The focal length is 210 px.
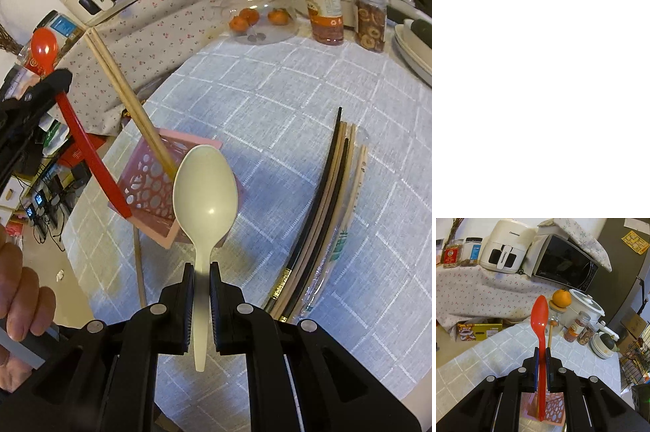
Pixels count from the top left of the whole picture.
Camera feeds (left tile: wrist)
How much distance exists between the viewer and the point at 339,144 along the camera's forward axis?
18.4 cm

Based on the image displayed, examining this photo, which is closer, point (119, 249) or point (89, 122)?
point (119, 249)

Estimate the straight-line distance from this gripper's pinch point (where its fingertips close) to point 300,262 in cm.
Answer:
10.3

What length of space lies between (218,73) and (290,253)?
285 mm

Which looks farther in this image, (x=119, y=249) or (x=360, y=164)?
(x=119, y=249)

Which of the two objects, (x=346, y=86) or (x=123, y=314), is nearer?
(x=346, y=86)

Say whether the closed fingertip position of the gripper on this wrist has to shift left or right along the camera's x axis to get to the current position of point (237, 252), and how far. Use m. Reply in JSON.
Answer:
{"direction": "right", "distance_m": 0.030}

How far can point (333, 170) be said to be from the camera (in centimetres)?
18.3

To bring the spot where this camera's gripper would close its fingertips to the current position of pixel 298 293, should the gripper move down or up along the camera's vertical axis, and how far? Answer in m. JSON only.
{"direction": "down", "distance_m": 0.034}

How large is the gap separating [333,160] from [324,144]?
2.3 cm

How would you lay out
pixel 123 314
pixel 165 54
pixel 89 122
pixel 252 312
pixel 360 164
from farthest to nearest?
1. pixel 89 122
2. pixel 165 54
3. pixel 123 314
4. pixel 360 164
5. pixel 252 312

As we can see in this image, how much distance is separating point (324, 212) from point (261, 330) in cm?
15.3

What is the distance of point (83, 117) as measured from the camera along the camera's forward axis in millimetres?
523

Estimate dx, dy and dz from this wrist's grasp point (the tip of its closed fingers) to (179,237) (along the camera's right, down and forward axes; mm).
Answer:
(-16, -24, 5)

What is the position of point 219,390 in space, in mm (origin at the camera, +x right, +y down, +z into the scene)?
(9, 207, 177)

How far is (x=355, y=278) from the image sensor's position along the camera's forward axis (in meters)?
0.157

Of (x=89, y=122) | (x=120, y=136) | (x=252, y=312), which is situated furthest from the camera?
(x=89, y=122)

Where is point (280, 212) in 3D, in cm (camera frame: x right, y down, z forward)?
(6.5, -0.4, 20.0)

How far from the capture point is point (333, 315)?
6.22 inches

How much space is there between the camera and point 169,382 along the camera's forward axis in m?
0.200

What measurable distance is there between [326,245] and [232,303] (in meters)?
0.133

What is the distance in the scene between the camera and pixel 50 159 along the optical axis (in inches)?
26.76

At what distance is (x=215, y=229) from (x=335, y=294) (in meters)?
0.144

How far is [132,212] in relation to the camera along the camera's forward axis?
146 mm

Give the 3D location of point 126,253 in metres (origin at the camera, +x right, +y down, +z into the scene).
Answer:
(-0.126, 0.053, 0.266)

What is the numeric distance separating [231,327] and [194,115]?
0.275m

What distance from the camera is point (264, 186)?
21.2cm
